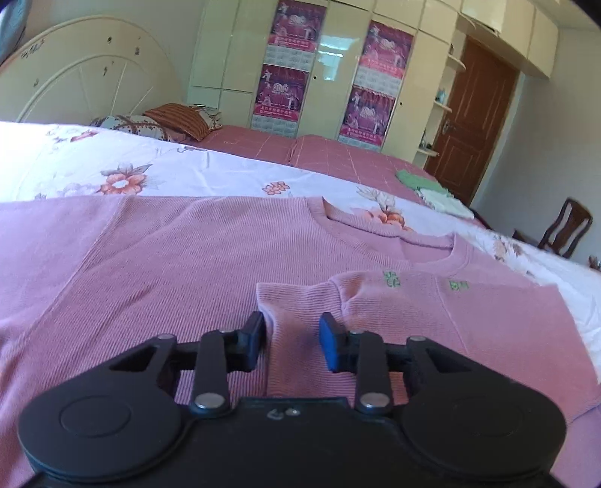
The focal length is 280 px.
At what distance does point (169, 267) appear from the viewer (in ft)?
0.553

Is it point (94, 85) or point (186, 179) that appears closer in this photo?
point (186, 179)

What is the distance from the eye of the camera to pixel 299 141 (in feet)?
5.238

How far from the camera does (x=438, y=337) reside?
168 millimetres

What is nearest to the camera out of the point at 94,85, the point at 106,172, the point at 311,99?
the point at 106,172

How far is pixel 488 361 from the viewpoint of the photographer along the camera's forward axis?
0.516 feet

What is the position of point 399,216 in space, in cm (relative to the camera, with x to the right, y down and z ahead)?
(12.5, -4.6, 31.5)

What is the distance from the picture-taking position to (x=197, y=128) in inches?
54.26

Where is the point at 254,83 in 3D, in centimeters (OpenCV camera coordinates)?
(-31.6, -139.3, 195.1)

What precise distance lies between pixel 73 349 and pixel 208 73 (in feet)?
7.943

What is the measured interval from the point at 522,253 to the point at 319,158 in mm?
1104

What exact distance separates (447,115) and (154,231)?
10.208 ft

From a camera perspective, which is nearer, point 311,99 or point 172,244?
point 172,244

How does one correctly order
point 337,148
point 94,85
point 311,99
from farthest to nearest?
1. point 311,99
2. point 337,148
3. point 94,85

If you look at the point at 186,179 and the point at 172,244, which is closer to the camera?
the point at 172,244

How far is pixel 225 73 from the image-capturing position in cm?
188.7

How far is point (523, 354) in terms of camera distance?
0.549 feet

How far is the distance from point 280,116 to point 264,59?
0.516 meters

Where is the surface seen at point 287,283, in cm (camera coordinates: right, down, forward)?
(-0.4, 1.8, 18.2)

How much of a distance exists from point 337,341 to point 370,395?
46 mm

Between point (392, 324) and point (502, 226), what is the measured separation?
319.4 centimetres

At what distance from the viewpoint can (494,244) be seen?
333mm

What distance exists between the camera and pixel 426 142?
2480 millimetres
